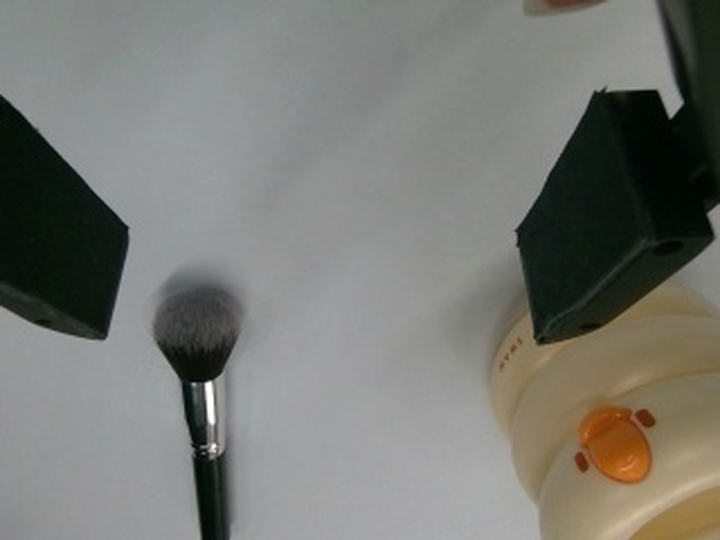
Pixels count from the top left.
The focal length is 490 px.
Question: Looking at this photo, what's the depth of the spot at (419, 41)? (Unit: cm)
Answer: 17.0 centimetres, roughly.

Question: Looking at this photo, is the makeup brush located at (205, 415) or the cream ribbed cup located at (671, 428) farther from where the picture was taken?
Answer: The makeup brush, it's more distant.

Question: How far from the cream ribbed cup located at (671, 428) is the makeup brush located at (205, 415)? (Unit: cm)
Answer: Around 18.1 centimetres, point to point.

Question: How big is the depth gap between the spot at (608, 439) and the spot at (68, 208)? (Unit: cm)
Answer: Something like 5.8 centimetres.

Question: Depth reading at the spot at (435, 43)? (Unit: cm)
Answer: The spot at (435, 43) sits about 17.0 centimetres away.

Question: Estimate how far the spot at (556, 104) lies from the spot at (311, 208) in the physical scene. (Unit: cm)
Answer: About 10.0 centimetres apart.

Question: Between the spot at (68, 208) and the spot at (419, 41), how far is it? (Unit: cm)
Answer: I'd say 13.1 centimetres.

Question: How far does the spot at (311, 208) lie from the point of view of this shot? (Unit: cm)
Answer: Maybe 19.7 centimetres.

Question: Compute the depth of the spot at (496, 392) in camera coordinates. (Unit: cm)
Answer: Maybe 21.5 centimetres.

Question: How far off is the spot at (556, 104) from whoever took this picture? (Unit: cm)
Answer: Roughly 18.1 centimetres.

